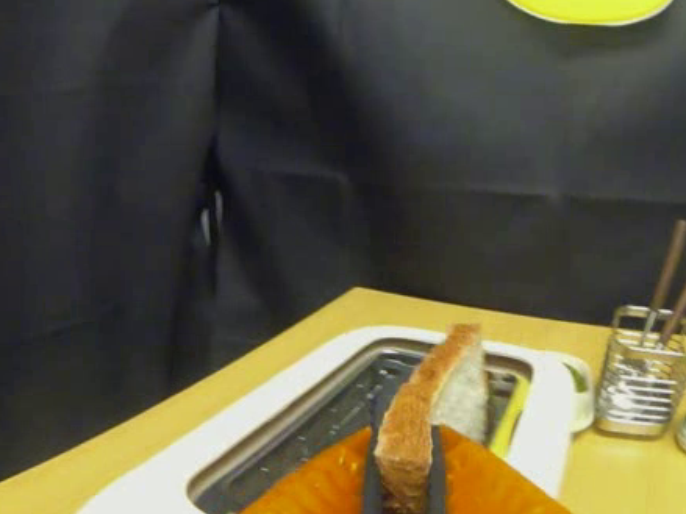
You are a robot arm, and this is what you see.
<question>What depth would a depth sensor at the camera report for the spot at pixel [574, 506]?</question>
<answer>Its depth is about 29.5 centimeters.</answer>
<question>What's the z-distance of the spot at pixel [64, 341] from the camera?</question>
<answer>Looks like 64.8 centimeters.</answer>
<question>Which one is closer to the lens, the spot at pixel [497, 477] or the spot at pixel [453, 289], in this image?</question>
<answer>Closer: the spot at pixel [497, 477]</answer>
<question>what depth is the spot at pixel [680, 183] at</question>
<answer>About 58.1 centimeters from the camera.</answer>
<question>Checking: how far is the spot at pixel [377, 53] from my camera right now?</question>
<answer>The camera is 69.5 centimeters from the spot at pixel [377, 53].</answer>
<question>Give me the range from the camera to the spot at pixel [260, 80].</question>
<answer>Its depth is about 78.3 centimeters.</answer>
